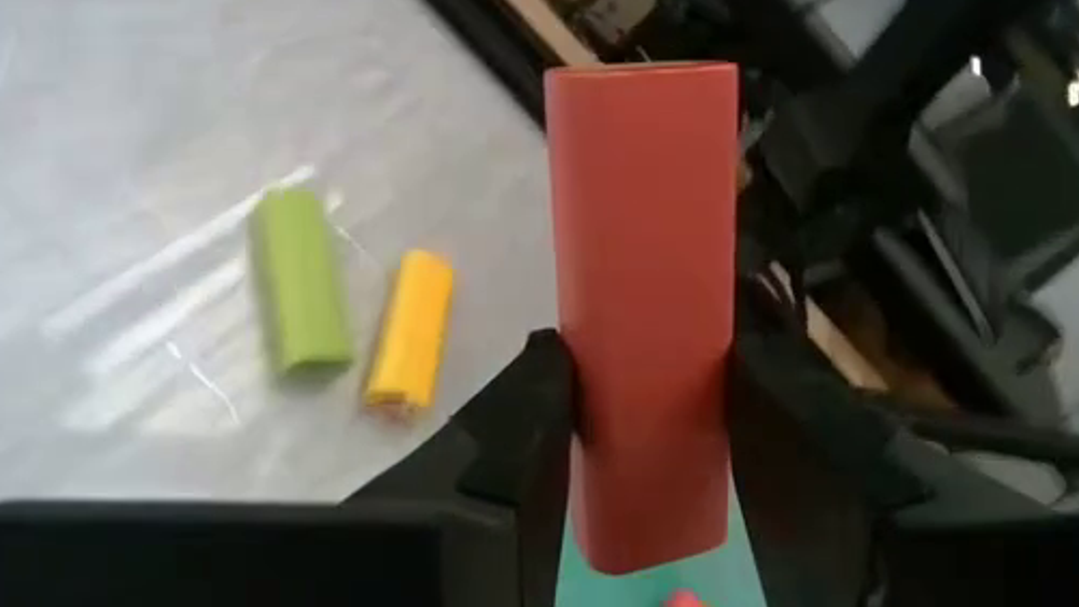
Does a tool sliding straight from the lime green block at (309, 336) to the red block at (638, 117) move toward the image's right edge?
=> yes
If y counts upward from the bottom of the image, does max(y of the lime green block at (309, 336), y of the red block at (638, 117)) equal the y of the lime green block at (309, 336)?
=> no
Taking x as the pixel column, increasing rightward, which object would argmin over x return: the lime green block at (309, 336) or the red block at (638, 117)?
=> the lime green block
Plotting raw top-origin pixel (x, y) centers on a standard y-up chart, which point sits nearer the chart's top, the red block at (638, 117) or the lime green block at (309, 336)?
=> the lime green block
